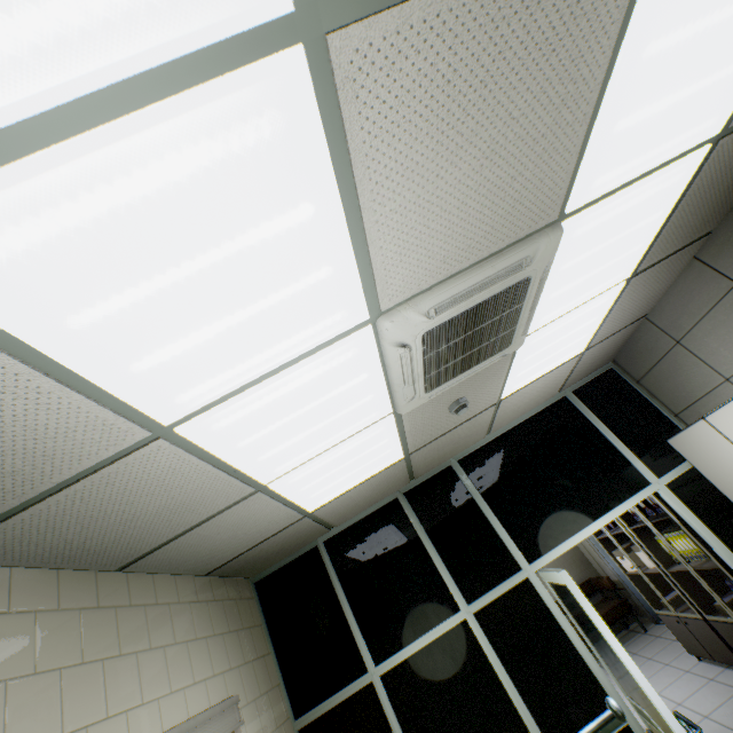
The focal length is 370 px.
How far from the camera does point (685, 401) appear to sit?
3773 millimetres

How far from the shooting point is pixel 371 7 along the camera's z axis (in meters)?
0.81

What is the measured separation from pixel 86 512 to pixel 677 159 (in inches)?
130

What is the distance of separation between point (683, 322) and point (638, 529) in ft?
9.60

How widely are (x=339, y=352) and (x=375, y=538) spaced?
9.59 feet

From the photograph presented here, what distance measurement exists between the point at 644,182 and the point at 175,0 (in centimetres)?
212

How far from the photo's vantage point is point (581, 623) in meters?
3.07

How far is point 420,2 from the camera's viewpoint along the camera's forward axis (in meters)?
0.83

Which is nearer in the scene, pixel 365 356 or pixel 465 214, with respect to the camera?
pixel 465 214

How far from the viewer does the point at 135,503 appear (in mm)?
1777

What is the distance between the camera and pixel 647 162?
1.72 m

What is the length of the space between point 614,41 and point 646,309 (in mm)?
3081

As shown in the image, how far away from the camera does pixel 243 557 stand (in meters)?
3.20

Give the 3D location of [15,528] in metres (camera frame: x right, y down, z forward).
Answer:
(-1.43, 0.66, 1.49)

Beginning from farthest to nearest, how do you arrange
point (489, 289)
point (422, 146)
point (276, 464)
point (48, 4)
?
point (276, 464)
point (489, 289)
point (422, 146)
point (48, 4)

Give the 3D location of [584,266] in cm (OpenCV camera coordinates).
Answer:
(131, -60, 221)

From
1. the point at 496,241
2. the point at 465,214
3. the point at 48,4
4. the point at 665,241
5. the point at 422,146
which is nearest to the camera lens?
the point at 48,4

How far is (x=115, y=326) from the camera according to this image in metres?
1.06

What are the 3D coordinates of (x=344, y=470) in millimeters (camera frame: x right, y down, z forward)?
(-171, 793, 2805)

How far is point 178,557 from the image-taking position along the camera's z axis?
98.8 inches

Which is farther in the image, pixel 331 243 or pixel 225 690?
pixel 225 690

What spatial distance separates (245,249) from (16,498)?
1.31 m
